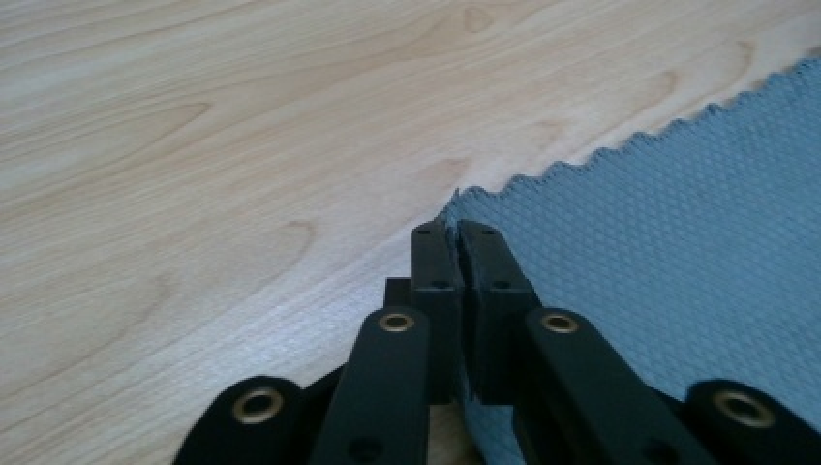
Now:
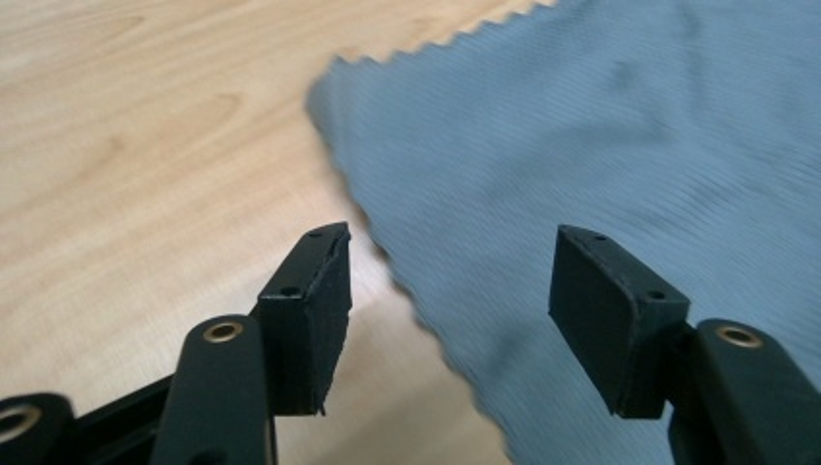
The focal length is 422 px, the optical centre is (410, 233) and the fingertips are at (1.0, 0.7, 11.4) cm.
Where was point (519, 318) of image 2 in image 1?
out of view
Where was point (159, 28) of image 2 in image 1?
[228, 119]
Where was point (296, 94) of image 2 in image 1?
[384, 227]
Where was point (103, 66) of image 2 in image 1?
[160, 171]
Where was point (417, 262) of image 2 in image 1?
out of view
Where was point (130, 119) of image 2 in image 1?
[184, 250]
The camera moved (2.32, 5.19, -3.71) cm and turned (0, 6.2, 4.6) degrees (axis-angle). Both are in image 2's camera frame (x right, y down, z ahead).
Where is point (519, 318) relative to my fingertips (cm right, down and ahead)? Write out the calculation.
Same point in image 1: out of view, so can't triangulate
Estimated depth: about 12.0 cm
Right of the camera = (x - centre x) * depth / focal length = (519 - 410) * 12.0 / 422 = 3.1 cm
Down from the camera = (y - centre y) * depth / focal length = (318 - 233) * 12.0 / 422 = 2.4 cm
From the fingertips = (right, down, depth) - fingertips = (3.1, 2.4, 12.0) - (1.0, 0.7, 11.4) = (2.1, 1.7, 0.6) cm
Is that point where the fingertips would close? no
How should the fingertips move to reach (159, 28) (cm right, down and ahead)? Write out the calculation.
Same point in image 1: (228, 119)
Lens distortion: small
Without the rotation = (228, 119) rotated by (0, -6.2, -4.6) degrees = (162, 130)
Disparity in y = 130 - 28 = 102 px
Pixels from centre = 130 - 233 = -103 px
Depth = (focal length * move down - pixels from centre * move ahead) / disparity = (422 * 5.19 - (-103) * (-3.71)) / 102 = (2190.18 - 382.13) / 102 = 1808.05 / 102 = 17.7 cm
Right of the camera: about -10.7 cm
Down from the camera: about -8.7 cm
From the fingertips = (right, down, depth) - fingertips = (-10.7, -8.7, 17.7) - (1.0, 0.7, 11.4) = (-11.7, -9.4, 6.3) cm
Is that point where the fingertips would close? no
